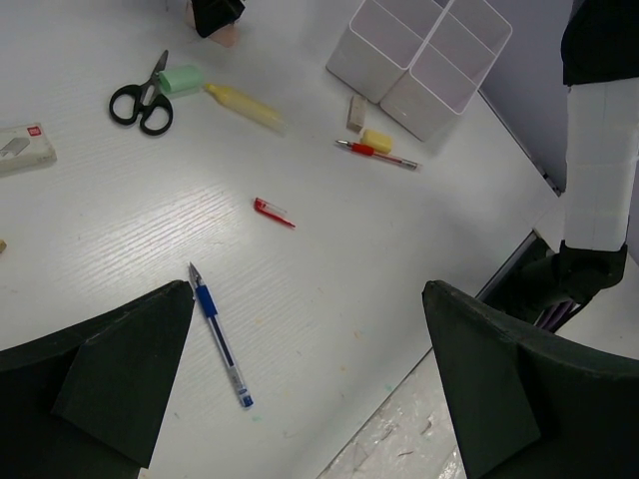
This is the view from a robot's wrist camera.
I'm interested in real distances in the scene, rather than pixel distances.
Distance between point 221,136 and point 56,77 please
6.2 inches
Estimate the camera's range to point 348,76.
20.9 inches
From the camera, how far is point 56,77?
14.4 inches
Kindly provide the distance between point 396,162 and point 155,198.
12.3 inches
Which sits further from the lens, point 396,162 or point 221,136?
point 396,162
